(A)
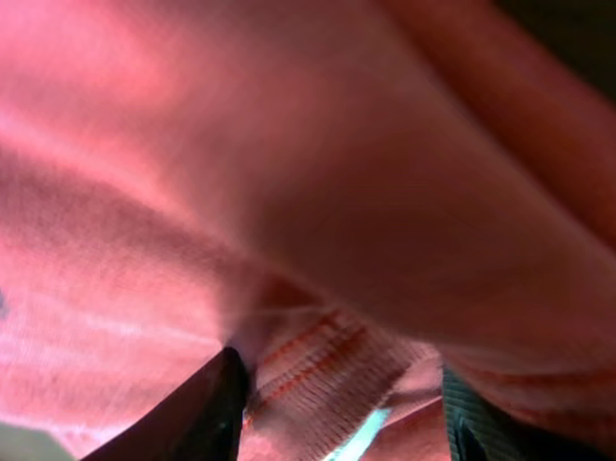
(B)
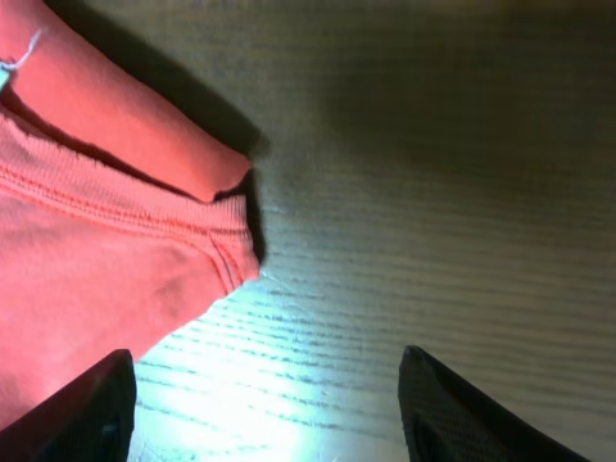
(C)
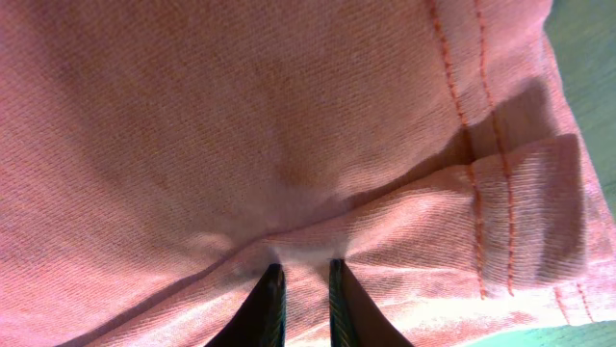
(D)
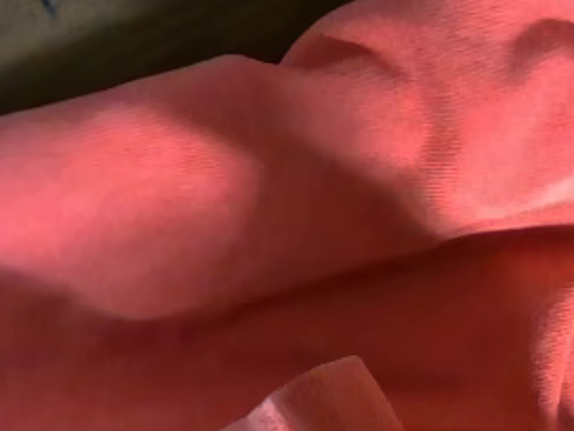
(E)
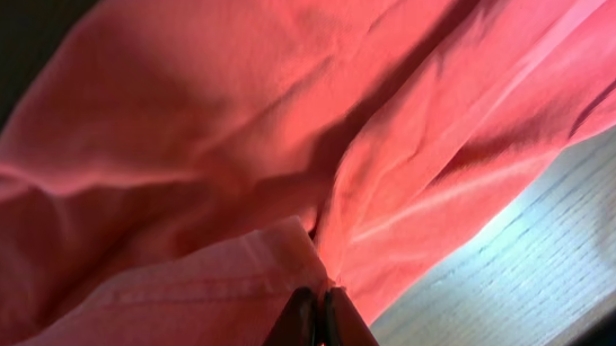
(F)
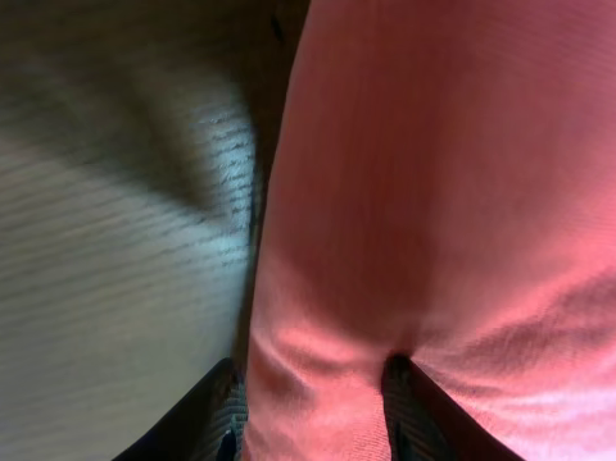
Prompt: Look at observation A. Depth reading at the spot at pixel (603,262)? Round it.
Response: Looks like 7 cm.

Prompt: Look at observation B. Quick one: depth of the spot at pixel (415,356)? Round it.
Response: Maybe 9 cm.

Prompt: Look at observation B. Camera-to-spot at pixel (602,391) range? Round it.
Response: It's 17 cm away.

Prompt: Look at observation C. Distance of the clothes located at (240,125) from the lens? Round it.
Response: That's 7 cm.

